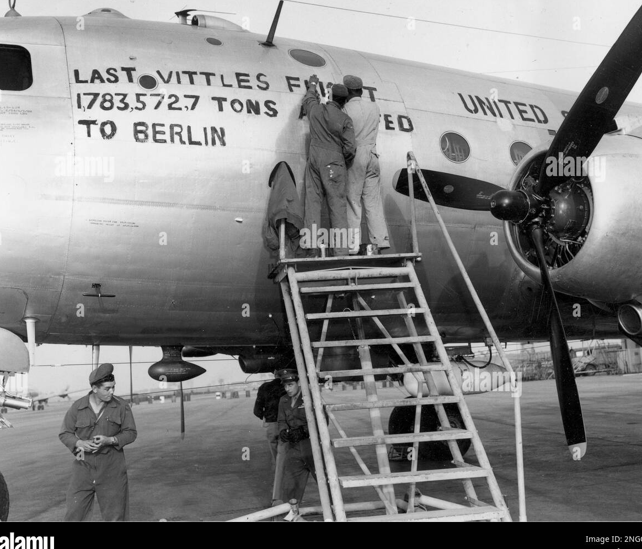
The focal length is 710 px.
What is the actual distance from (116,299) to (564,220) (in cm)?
492

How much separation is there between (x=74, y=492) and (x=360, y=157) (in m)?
4.41

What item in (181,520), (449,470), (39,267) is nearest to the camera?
(449,470)

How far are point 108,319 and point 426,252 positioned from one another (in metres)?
3.77

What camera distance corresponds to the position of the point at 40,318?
23.9ft

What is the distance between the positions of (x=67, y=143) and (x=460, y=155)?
4644 millimetres

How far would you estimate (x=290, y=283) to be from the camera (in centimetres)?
693

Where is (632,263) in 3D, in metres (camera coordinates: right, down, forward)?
(3.32, -0.12, 7.54)

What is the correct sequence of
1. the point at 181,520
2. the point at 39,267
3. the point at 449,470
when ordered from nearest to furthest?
the point at 449,470, the point at 39,267, the point at 181,520

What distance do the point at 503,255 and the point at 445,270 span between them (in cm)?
96

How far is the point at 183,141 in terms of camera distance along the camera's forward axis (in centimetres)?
748

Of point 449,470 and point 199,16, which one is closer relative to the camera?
point 449,470

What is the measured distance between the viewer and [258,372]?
37.9ft

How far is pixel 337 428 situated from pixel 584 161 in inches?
154

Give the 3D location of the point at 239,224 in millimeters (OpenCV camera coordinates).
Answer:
(-877, -542, 7691)

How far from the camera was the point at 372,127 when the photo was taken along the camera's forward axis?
312 inches

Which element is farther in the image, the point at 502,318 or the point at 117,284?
the point at 502,318

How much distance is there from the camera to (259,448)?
49.5 feet

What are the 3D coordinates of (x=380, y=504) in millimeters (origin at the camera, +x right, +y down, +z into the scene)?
(569, 2199, 6861)

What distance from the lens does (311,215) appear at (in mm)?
7560

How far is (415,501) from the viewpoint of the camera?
286 inches

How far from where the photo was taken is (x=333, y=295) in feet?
24.3
